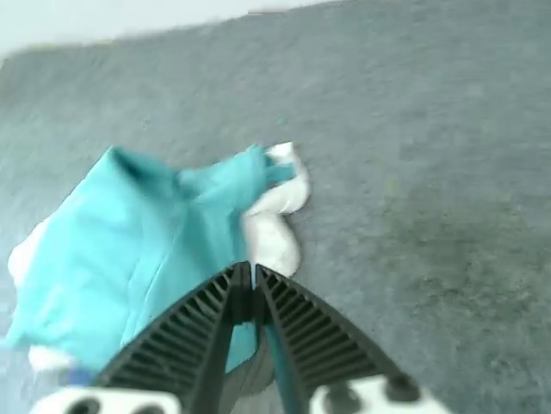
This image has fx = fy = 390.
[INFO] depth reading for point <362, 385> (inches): 3.0
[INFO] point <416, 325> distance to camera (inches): 11.1
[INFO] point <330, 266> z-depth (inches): 11.8
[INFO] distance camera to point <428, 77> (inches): 12.9
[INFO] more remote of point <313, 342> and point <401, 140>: point <401, 140>
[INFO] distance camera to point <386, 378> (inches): 3.1
